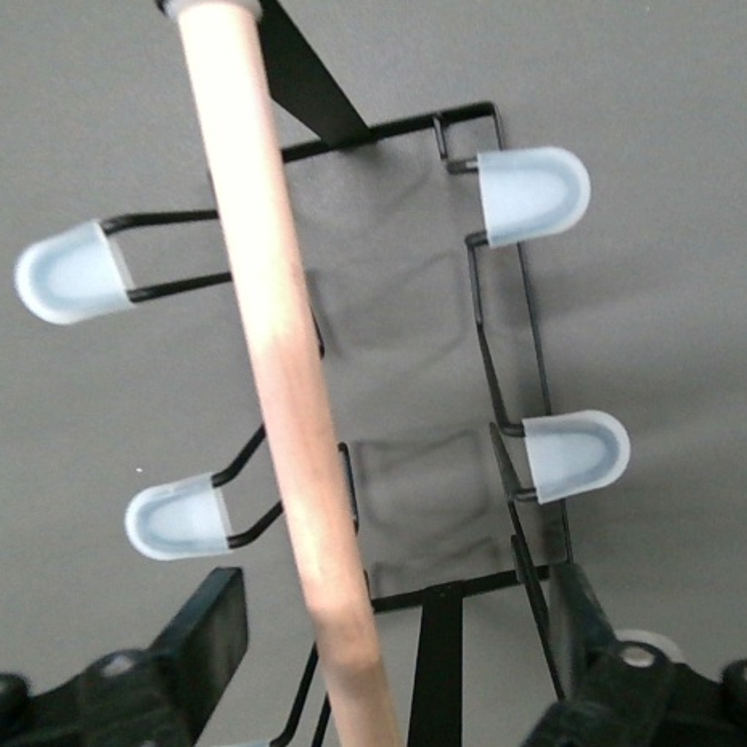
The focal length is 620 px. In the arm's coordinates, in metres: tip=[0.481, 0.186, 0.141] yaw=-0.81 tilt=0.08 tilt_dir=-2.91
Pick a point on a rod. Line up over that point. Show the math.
Rod: at (297, 453)
Spot straight below the gripper: (399, 615)
Error right in the image ≈ -0.015 m
Error up in the image ≈ 0.053 m
Image right, in the arm's axes = (cos(yaw), sin(yaw)) = (cos(-0.81), sin(-0.81)) = (0.689, -0.724)
Image up, in the arm's axes = (-sin(yaw), cos(yaw)) = (0.724, 0.689)
Move = error right × image right + error up × image up = -0.015 × (0.689, -0.724) + 0.053 × (0.724, 0.689) = (0.028, 0.047) m
Goal = tip + move = (0.481, 0.186) + (0.028, 0.047) = (0.509, 0.233) m
Distance to move = √(0.028² + 0.047²) = 0.055 m
Lined up to begin with (within 0.02 m)? 0.055 ≥ 0.02, so no
